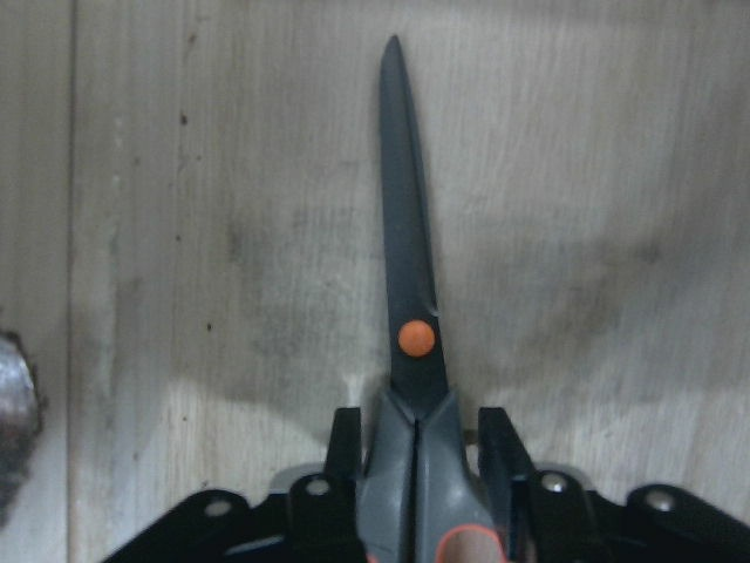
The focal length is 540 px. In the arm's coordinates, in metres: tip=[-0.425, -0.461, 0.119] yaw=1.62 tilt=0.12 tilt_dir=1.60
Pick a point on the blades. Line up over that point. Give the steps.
Blades: at (404, 270)
Going straight down, the gripper lands at: (420, 477)
Gap right in the picture ≈ -0.006 m
Gap up in the picture ≈ 0.062 m
Picture right, in the arm's axes = (cos(yaw), sin(yaw)) = (cos(1.62), sin(1.62)) = (-0.049, 0.999)
Picture up, in the arm's axes = (-sin(yaw), cos(yaw)) = (-0.999, -0.049)
Move = gap right × picture right + gap up × picture up = -0.006 × (-0.049, 0.999) + 0.062 × (-0.999, -0.049) = (-0.062, -0.009) m
New position = tip + move = (-0.425, -0.461) + (-0.062, -0.009) = (-0.487, -0.470) m
Length of the move = √((-0.062)² + (-0.009)²) = 0.063 m
Lined up before moving (within 0.02 m)? 0.063 ≥ 0.02, so no
